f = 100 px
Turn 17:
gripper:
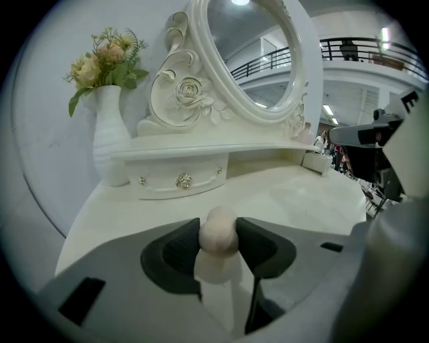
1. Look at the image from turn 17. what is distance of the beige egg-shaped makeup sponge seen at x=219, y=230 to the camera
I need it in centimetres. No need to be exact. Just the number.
9
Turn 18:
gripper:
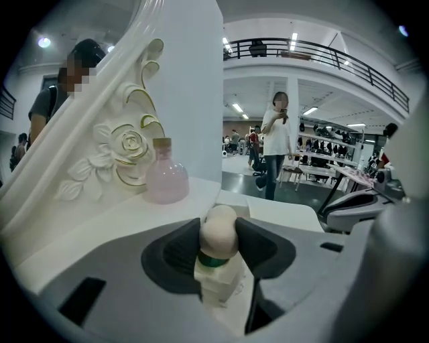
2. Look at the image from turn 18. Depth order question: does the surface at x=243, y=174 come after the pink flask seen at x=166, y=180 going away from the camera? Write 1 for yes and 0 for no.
1
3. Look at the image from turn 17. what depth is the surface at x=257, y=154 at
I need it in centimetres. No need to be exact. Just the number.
35
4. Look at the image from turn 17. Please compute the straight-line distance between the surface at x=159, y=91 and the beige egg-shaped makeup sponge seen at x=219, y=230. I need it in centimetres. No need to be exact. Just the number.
27
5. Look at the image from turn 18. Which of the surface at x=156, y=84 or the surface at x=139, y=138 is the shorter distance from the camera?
surface at x=139, y=138
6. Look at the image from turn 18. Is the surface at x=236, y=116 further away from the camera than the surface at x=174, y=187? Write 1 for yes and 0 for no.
1
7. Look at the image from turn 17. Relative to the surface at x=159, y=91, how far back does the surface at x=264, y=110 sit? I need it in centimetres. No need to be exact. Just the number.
12
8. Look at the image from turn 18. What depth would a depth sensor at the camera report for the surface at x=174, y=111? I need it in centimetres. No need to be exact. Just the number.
25
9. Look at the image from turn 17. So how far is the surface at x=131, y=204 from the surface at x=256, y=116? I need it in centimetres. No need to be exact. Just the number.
38
